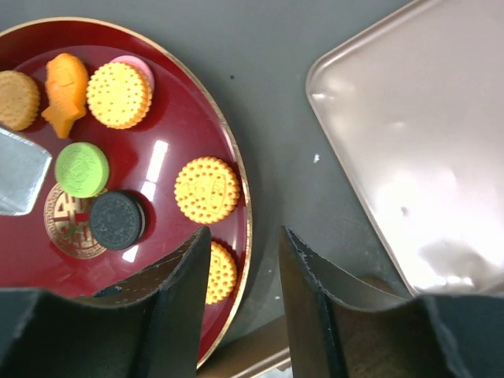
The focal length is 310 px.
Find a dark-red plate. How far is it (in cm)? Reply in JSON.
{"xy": [50, 252], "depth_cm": 26.3}
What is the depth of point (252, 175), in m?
0.228
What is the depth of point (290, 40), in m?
0.217
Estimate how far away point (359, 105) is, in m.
0.210
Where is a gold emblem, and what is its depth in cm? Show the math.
Pixel: (65, 212)
Endpoints: (58, 185), (81, 258)
Size in pixels = √((81 − 58)² + (258 − 185)²) = 77 px
True size ≈ 6.4 cm
Distance from the camera = focal length × true size / size in pixels = 310 × 6.4 / 77 = 25.8 cm
